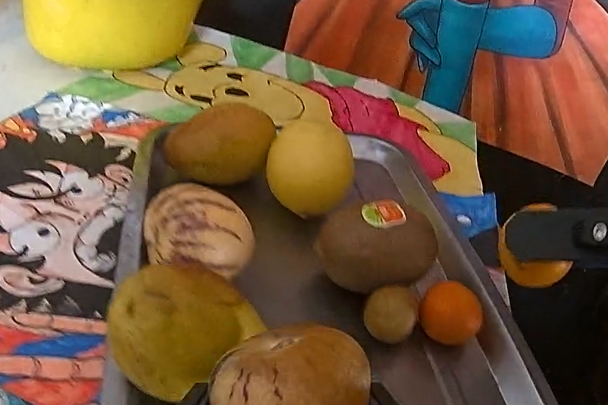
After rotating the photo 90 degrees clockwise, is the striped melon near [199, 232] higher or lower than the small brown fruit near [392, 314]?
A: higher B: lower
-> A
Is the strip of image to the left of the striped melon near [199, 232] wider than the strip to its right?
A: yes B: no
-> B
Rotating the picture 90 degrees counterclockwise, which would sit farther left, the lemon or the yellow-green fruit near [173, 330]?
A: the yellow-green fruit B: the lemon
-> B
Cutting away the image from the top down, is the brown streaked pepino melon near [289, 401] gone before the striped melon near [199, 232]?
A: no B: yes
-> A
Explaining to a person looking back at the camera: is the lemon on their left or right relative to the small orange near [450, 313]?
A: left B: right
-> B
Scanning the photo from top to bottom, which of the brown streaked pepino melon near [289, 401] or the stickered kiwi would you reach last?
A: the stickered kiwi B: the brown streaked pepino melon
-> B
